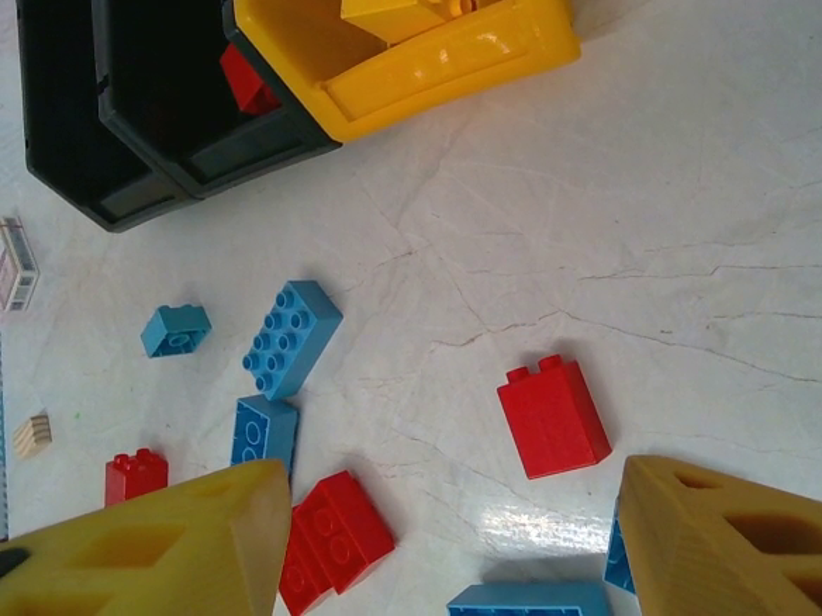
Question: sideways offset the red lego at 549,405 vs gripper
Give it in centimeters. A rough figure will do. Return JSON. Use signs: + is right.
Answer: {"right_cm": 4}

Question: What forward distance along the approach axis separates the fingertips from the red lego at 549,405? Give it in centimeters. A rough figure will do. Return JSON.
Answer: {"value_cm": 10}

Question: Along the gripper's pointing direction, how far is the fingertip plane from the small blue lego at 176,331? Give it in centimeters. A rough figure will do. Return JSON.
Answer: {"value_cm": 24}

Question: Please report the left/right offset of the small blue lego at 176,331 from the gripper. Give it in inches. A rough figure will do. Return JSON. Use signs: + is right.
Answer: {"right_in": -7}

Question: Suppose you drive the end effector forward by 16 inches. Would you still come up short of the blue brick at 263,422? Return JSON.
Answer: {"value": false}

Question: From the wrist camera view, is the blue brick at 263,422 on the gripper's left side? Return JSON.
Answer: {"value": true}

